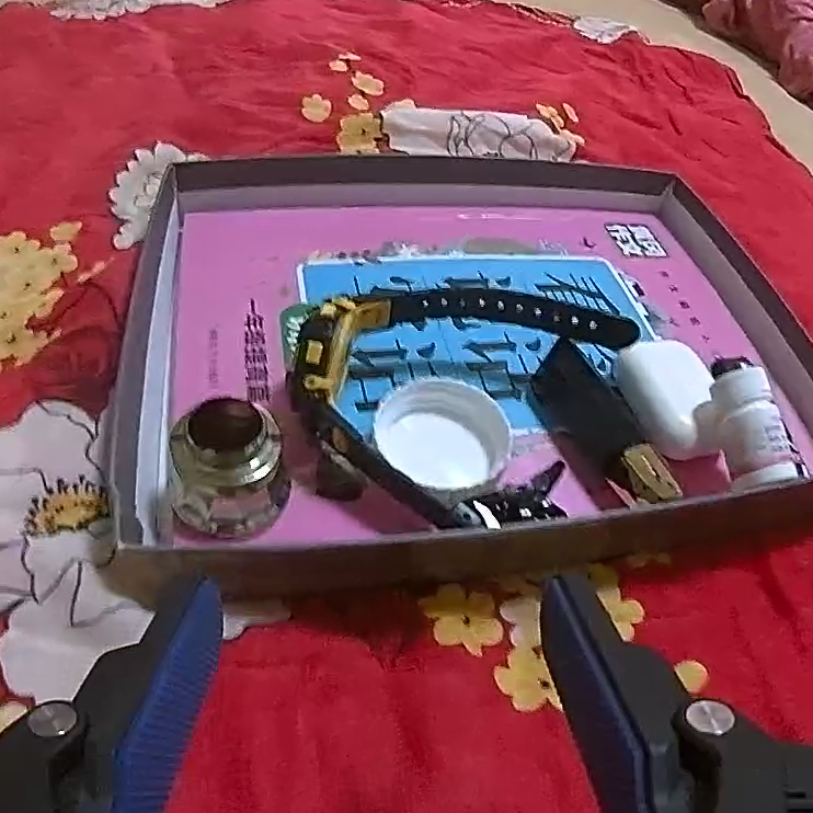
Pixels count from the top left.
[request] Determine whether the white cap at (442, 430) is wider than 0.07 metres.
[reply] Nope.
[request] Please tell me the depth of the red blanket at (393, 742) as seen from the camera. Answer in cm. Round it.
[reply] 18 centimetres.
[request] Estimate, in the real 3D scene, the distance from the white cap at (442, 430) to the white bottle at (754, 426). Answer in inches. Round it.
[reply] 5 inches.
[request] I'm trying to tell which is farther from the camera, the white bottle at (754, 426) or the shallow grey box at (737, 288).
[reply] The shallow grey box.
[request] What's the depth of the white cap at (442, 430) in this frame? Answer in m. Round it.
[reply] 0.25 metres.
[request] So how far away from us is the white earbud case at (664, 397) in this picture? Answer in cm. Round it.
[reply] 26 centimetres.
